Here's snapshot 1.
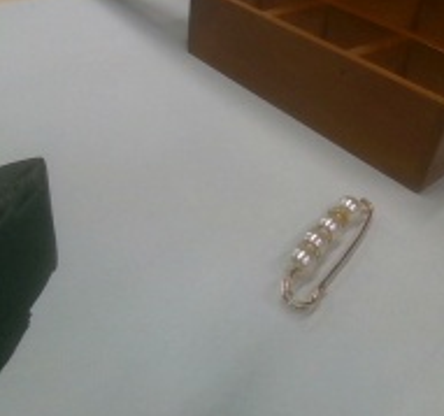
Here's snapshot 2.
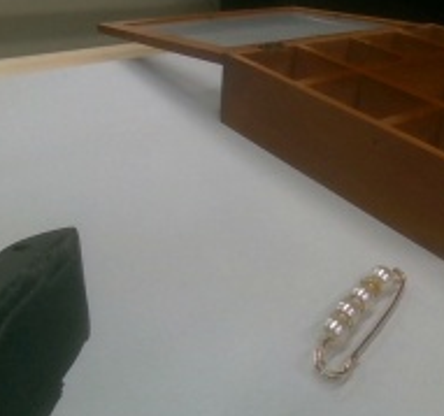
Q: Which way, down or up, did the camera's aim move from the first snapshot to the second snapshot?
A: Up
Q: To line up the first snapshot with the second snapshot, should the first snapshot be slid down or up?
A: Down
